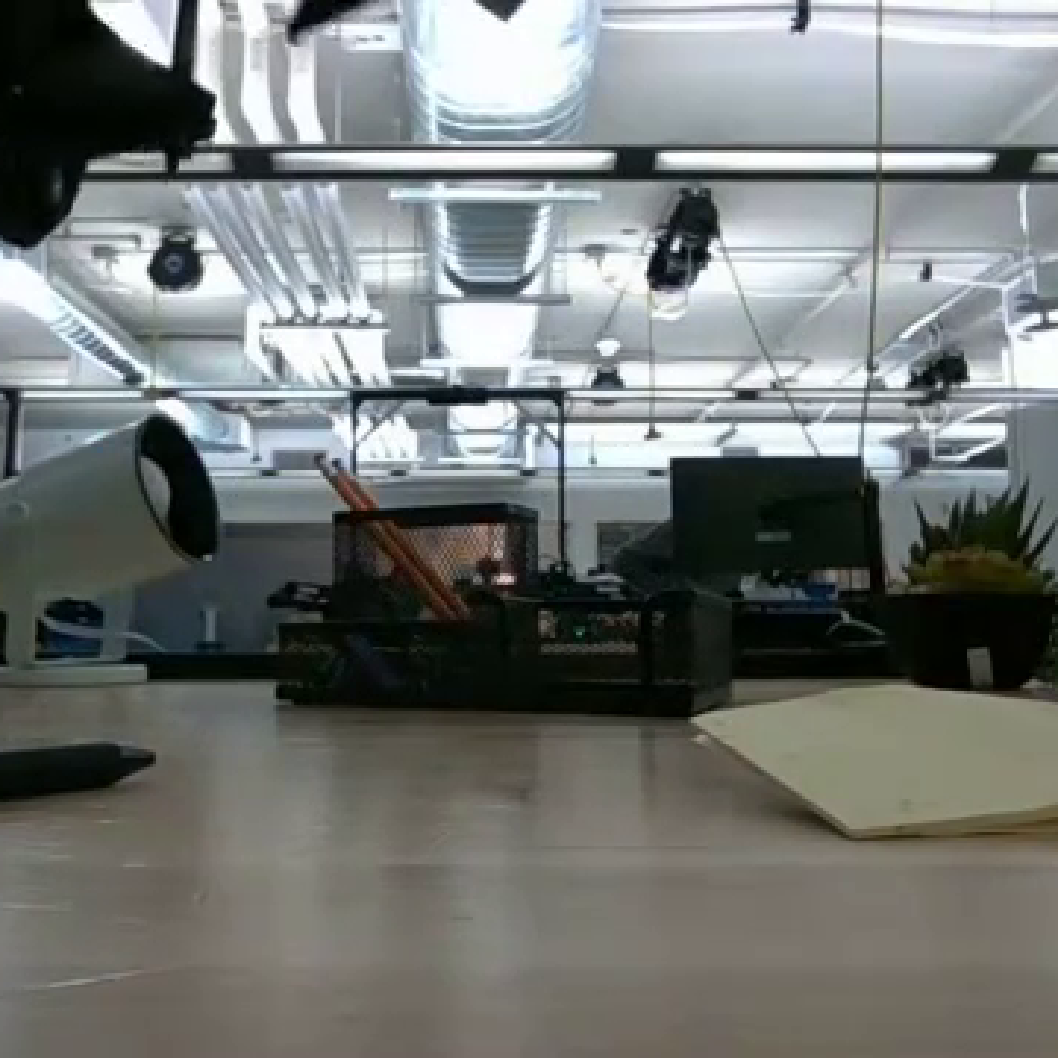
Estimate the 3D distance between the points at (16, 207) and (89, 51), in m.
0.088
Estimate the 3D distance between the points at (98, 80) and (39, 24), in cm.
2.8
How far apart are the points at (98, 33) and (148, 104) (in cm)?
3.4
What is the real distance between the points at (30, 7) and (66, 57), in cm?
2.1
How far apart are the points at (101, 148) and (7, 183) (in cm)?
6.2
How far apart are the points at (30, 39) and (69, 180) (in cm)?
12.7
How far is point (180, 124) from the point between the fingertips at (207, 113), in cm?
1.3
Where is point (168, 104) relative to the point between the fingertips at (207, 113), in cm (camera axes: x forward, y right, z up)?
-1.5, -1.2, -0.3
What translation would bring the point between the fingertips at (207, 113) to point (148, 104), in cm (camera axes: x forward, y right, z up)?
-1.7, -2.0, -0.4
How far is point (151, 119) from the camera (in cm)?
42.0
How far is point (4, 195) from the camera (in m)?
0.445
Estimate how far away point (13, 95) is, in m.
0.428
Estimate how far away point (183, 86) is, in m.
0.414
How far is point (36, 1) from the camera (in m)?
0.376
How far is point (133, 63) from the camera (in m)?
0.405
